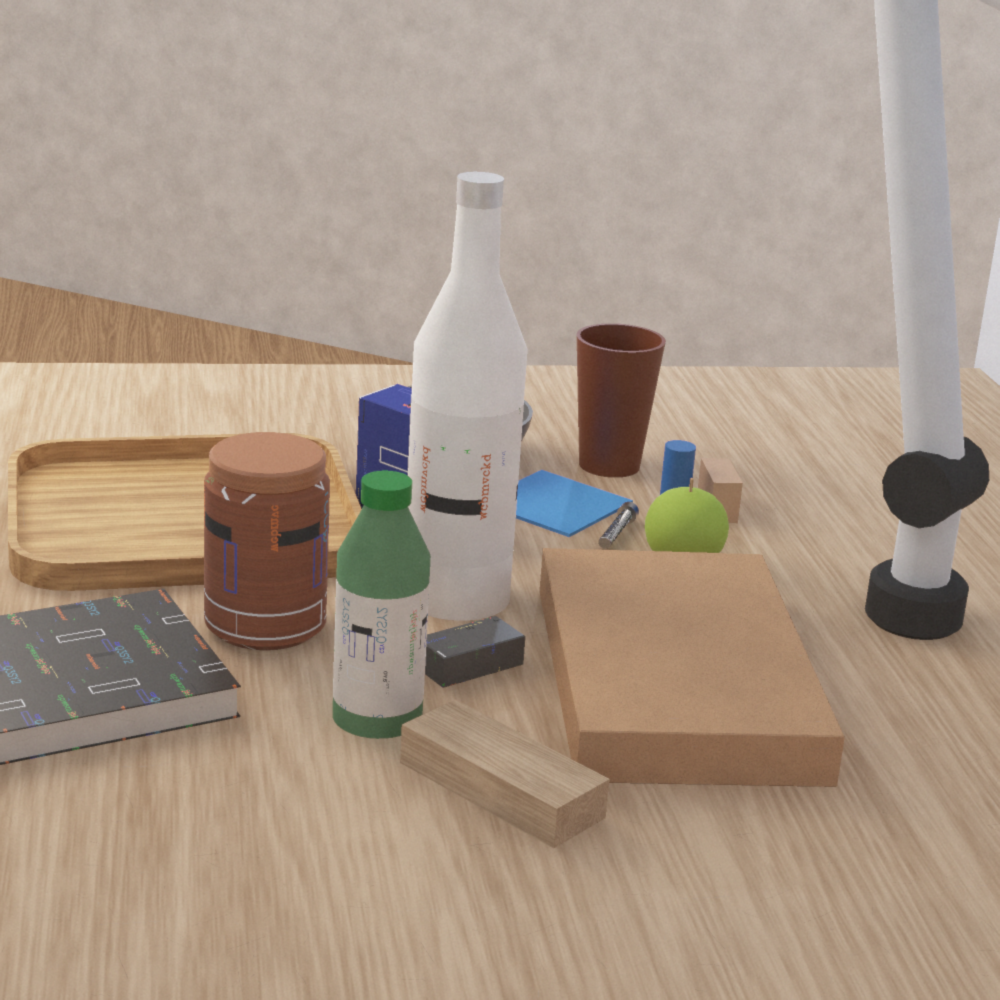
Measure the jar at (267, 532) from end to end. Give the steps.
True size ≈ 14.3 cm
Endpoints: (267, 432), (267, 649)
Size in pixels = 649 − 432 = 217 px
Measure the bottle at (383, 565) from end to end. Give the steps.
True size ≈ 16.5 cm
Endpoints: (376, 738), (387, 471)
Size in pixels = √((387 − 376)² + (738 − 471)²) = 267 px
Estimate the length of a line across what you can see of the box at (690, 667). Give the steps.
True size ≈ 16.5 cm
Endpoints: (553, 665), (813, 669)
Size in pixels = √((813 − 553)² + (669 − 665)²) = 260 px
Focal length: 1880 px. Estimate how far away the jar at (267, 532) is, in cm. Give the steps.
Depth = focal length × true size / size in pixels = 1880 × 14.3 / 217 = 123.9 cm
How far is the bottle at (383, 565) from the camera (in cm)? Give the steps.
Depth = focal length × true size / size in pixels = 1880 × 16.5 / 267 = 116.2 cm
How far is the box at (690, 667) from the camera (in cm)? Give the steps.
Depth = focal length × true size / size in pixels = 1880 × 16.5 / 260 = 119.3 cm
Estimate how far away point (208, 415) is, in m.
1.624
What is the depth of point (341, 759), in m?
1.123
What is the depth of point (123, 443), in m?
1.507
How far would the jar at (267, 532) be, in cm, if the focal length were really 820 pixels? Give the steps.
Depth = focal length × true size / size in pixels = 820 × 14.3 / 217 = 54.0 cm
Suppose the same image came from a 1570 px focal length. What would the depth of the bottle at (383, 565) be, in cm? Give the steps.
Depth = focal length × true size / size in pixels = 1570 × 16.5 / 267 = 97.0 cm
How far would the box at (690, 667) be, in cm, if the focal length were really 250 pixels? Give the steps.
Depth = focal length × true size / size in pixels = 250 × 16.5 / 260 = 15.9 cm
